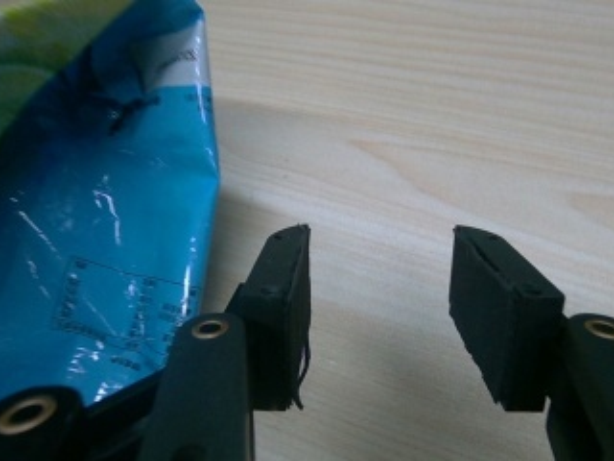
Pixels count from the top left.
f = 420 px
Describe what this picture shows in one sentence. An open black two-fingered gripper is over a light wood-grain surface, with a shiny printed plastic packet on the left.
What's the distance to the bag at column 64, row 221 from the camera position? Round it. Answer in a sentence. The depth of the bag at column 64, row 221 is 14cm.
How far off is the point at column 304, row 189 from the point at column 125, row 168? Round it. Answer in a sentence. The segment joining the point at column 125, row 168 and the point at column 304, row 189 has a length of 6cm.
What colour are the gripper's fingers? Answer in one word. Black
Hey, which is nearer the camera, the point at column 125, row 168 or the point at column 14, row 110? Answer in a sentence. Looking at the point at column 125, row 168 and the point at column 14, row 110, what sits nearer the lens is the point at column 14, row 110.
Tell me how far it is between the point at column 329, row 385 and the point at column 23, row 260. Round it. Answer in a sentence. A string stretched from the point at column 329, row 385 to the point at column 23, row 260 would measure 10cm.
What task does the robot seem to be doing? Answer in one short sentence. It seems to be reaching toward a plastic packet on the table with its gripper open.
